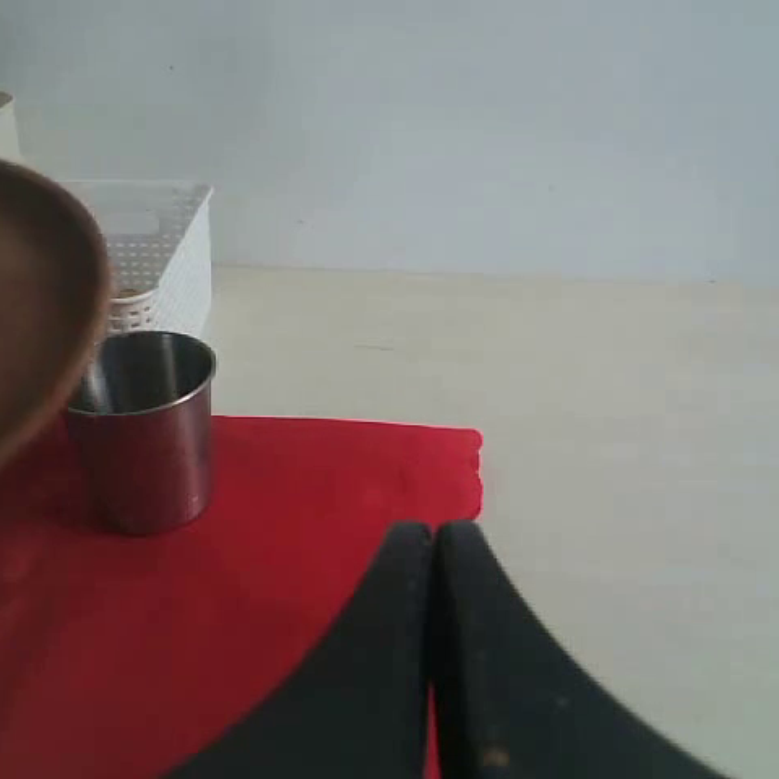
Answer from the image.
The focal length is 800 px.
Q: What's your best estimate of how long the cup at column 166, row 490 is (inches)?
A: Measured along its longest side, the cup at column 166, row 490 is about 4.0 inches.
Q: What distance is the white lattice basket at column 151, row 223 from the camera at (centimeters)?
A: Relative to the camera, the white lattice basket at column 151, row 223 sits at a depth of 62.7 centimeters.
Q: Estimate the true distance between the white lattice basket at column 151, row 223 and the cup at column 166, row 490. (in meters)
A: The segment joining the white lattice basket at column 151, row 223 and the cup at column 166, row 490 has a length of 0.308 meters.
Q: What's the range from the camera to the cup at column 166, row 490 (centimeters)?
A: The cup at column 166, row 490 is at a depth of 38.6 centimeters.
